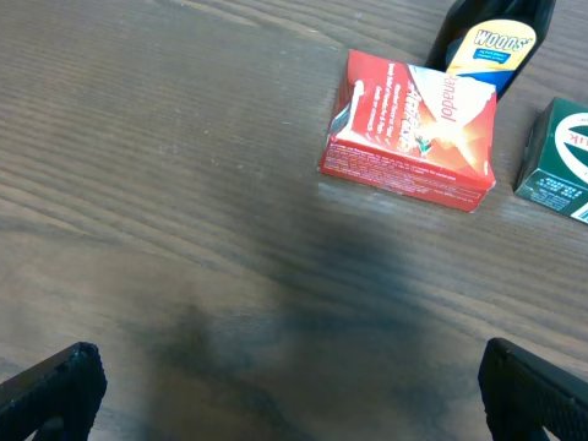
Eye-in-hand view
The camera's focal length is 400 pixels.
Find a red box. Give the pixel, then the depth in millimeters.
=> (408, 123), 204 mm
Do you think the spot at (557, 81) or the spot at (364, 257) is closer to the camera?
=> The spot at (364, 257)
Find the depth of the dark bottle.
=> About 211 mm
